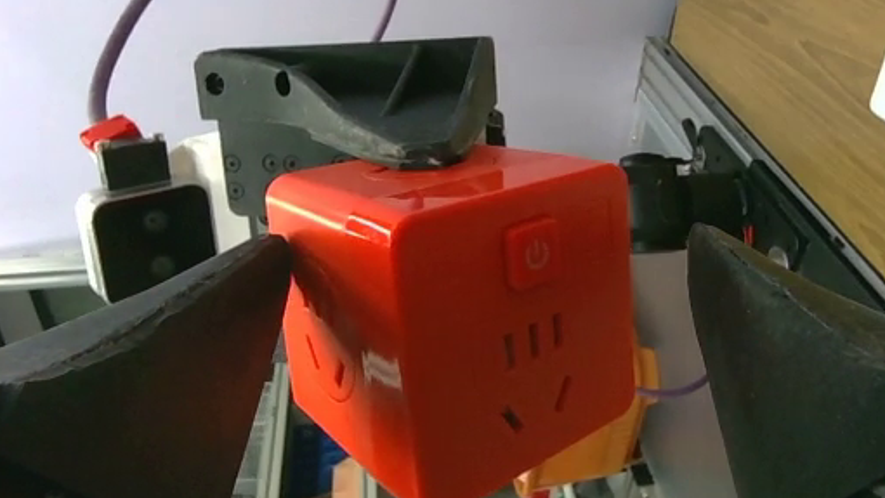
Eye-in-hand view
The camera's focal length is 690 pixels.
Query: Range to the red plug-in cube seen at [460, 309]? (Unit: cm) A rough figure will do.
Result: 12
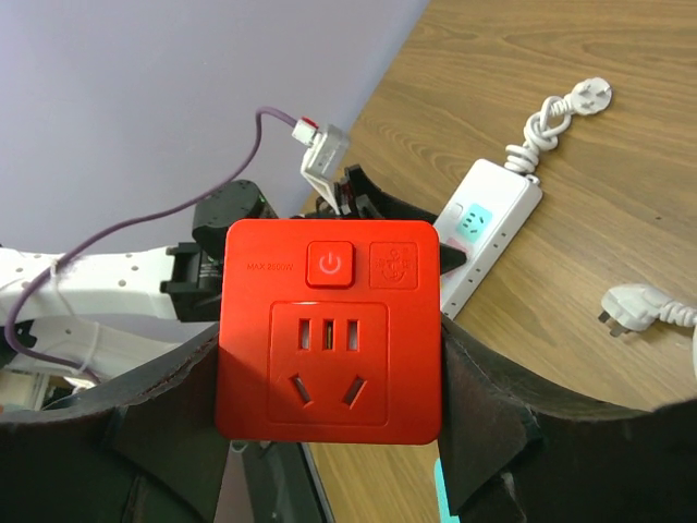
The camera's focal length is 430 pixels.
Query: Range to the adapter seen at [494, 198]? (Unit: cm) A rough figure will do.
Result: 42
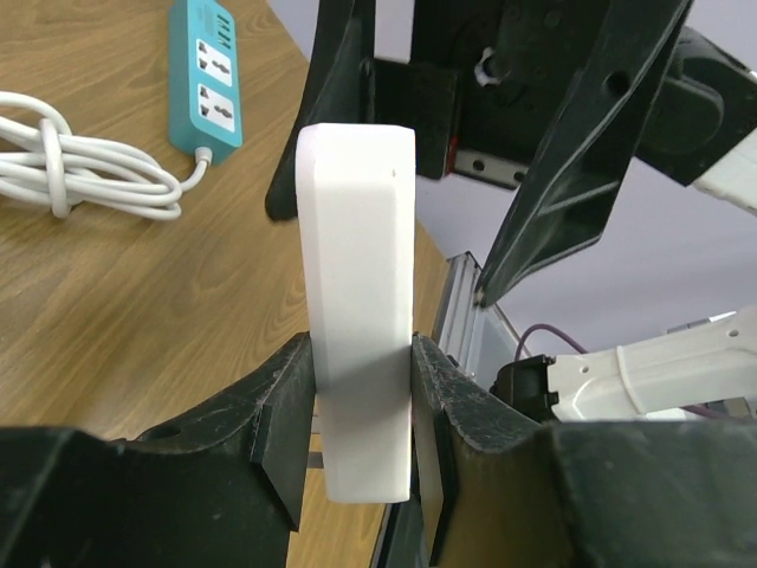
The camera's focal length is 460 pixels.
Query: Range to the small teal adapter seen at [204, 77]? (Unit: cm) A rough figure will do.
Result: 38
